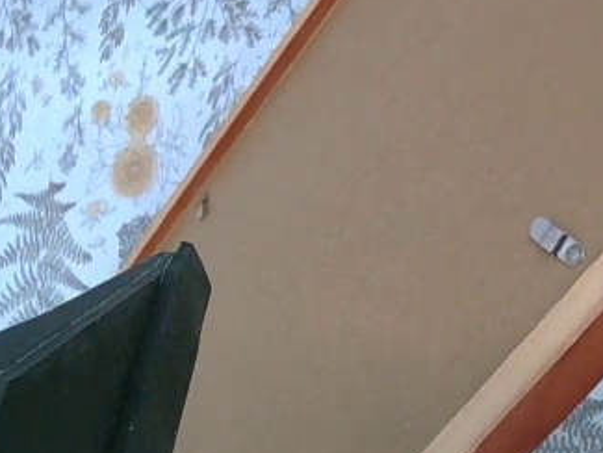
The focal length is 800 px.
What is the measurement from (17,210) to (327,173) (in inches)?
13.91

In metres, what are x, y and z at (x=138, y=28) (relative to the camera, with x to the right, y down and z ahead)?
(-0.120, -0.150, 0.621)

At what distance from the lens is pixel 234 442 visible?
35.9 cm

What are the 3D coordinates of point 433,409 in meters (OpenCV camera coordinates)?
(0.043, 0.058, 0.256)

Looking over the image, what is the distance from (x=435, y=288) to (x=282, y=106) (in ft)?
0.65

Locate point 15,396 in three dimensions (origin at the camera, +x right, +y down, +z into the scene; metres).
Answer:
(-0.029, 0.018, 0.092)

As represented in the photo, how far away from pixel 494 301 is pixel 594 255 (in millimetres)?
41

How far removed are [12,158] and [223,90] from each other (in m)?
0.19

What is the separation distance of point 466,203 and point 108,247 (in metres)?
0.38

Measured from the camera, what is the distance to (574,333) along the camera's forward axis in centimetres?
20.0

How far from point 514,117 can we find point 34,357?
217 millimetres

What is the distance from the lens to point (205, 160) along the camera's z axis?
1.619 ft

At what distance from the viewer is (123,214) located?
0.60 meters

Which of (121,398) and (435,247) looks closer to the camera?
(121,398)

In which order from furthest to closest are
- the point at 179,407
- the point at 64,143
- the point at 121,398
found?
the point at 64,143, the point at 179,407, the point at 121,398

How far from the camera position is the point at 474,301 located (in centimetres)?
26.0

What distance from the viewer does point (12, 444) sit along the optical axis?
0.09m

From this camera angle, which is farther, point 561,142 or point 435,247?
point 435,247

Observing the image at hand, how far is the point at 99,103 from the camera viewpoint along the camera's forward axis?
24.78 inches

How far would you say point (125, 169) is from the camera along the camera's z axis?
0.61 m

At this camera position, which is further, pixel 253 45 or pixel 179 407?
pixel 253 45

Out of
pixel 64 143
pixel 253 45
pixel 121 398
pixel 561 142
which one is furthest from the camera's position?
pixel 64 143

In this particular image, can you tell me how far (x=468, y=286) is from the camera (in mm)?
266
